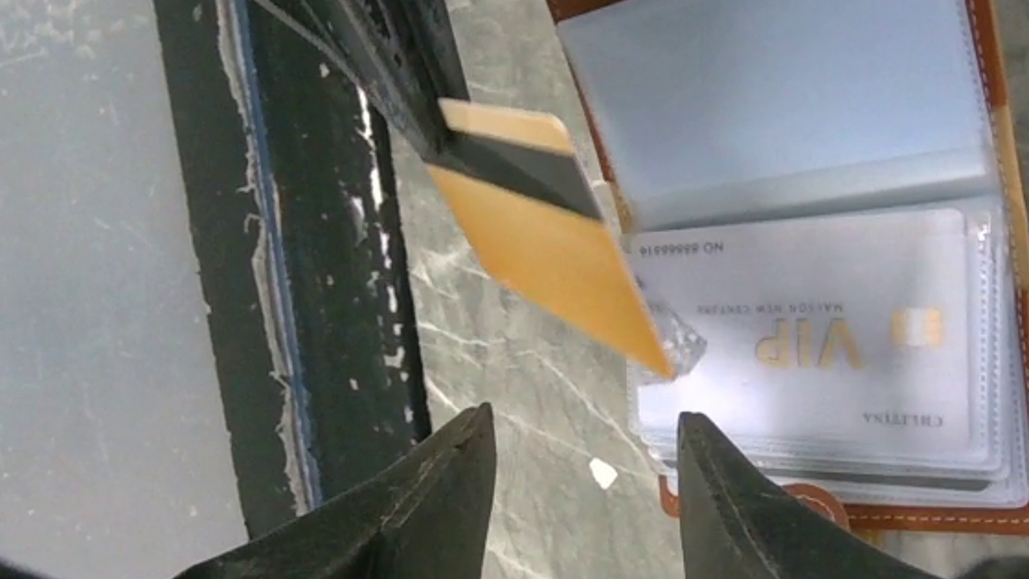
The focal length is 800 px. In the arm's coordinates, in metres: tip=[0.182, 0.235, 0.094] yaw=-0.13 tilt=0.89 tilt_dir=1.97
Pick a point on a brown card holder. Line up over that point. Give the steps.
Brown card holder: pixel (776, 78)
Where the gripper would land: (732, 371)
Gap right in the image ≈ 0.015 m
Gap up in the image ≈ 0.071 m
Image right, in the arm's axes = (cos(yaw), sin(yaw)) = (cos(-0.13), sin(-0.13)) = (0.992, -0.130)
Image up, in the arm's axes = (-sin(yaw), cos(yaw)) = (0.130, 0.992)
Move = gap right × image right + gap up × image up = 0.015 × (0.992, -0.130) + 0.071 × (0.130, 0.992) = (0.024, 0.068) m
Target = tip + move = (0.182, 0.235) + (0.024, 0.068) = (0.206, 0.303) m
Distance to move = √(0.024² + 0.068²) = 0.072 m
Lined up to begin with (within 0.02 m)? 0.072 ≥ 0.02, so no
